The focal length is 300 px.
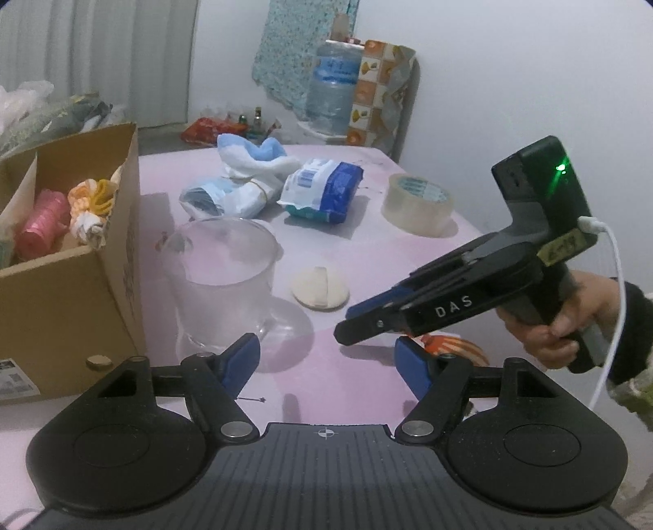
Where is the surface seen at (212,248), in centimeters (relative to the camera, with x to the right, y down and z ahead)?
(-8.1, -1.4, 20.5)

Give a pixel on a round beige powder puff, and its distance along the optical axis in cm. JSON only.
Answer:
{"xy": [320, 288], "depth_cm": 28.2}

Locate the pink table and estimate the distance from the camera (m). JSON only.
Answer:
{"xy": [355, 387], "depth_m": 0.209}

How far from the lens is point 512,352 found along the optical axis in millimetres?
253

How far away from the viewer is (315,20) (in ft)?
4.387

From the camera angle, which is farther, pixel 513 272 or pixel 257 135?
pixel 257 135

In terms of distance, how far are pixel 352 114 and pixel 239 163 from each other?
839 mm

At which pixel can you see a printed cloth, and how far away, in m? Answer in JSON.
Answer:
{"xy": [92, 208], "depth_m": 0.252}

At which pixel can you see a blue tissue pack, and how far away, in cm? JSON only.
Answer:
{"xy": [323, 190], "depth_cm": 34.5}

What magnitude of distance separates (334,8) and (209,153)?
4.465 feet

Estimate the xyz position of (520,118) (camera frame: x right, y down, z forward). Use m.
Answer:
(0.547, -0.429, 0.667)

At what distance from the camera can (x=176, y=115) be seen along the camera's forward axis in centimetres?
228.2

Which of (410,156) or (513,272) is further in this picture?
(410,156)

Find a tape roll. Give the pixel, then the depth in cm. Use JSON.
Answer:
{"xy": [416, 204], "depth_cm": 37.1}

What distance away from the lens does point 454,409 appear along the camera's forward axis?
0.069 m

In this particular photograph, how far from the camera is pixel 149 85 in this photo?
6.447 feet

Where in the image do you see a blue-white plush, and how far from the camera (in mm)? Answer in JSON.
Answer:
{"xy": [253, 157], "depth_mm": 357}

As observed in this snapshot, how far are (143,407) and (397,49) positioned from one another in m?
1.133

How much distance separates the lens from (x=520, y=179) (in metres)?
0.158

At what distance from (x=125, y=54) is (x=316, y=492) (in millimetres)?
2976

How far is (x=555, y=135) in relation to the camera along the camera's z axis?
58.9 cm

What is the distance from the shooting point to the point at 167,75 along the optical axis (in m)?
1.986

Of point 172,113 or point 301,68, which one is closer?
point 301,68
